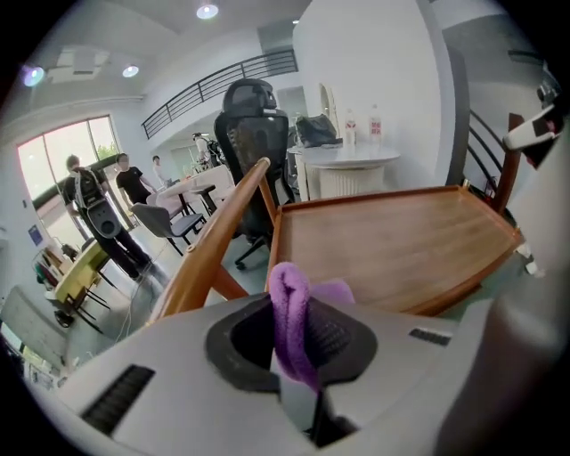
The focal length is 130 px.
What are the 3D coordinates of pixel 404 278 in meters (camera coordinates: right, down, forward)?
(0.175, 0.076, 0.151)

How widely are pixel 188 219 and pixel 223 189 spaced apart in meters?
0.555

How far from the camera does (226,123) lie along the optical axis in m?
0.400

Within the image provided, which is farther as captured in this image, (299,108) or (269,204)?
(299,108)

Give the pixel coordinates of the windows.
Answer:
(103,139)

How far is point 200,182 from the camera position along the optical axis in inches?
46.99

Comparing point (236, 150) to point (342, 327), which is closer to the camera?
point (342, 327)

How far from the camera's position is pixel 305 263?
0.218 m

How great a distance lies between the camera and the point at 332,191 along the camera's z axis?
508 millimetres

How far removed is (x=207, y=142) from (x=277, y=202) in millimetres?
3259

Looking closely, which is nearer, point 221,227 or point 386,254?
point 221,227

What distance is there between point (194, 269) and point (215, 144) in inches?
148.17

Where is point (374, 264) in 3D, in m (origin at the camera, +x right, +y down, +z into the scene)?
(0.139, 0.058, 0.183)

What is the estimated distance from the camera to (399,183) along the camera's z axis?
630mm

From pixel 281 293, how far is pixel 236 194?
0.141 metres

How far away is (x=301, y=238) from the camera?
26.4 cm

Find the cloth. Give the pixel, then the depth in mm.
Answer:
(293,313), 78 mm

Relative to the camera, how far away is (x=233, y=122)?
41.9 centimetres

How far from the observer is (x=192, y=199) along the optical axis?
1542 mm
